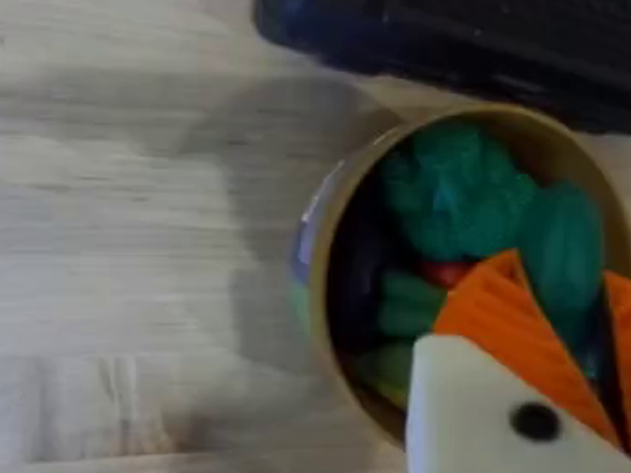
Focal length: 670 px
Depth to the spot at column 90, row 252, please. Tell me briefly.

30.6 centimetres or so.

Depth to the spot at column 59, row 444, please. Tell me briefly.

30.6 centimetres or so.

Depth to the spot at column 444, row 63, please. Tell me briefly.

30.3 centimetres or so.

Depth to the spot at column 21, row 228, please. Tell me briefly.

29.9 centimetres or so.

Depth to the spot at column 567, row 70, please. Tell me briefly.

29.3 centimetres or so.

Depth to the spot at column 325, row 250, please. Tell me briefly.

23.1 centimetres or so.

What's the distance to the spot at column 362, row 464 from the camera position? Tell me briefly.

Looks like 33.9 centimetres.

